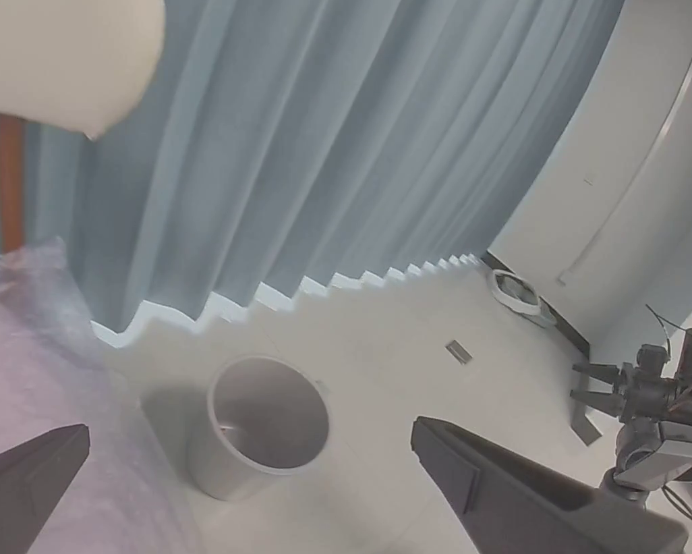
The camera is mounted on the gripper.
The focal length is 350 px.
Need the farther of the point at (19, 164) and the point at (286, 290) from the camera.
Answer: the point at (286, 290)
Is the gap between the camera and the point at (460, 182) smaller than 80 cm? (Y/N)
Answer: N
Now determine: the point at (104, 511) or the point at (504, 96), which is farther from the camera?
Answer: the point at (504, 96)
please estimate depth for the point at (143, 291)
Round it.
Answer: 74 cm
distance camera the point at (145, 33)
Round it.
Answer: 15 cm
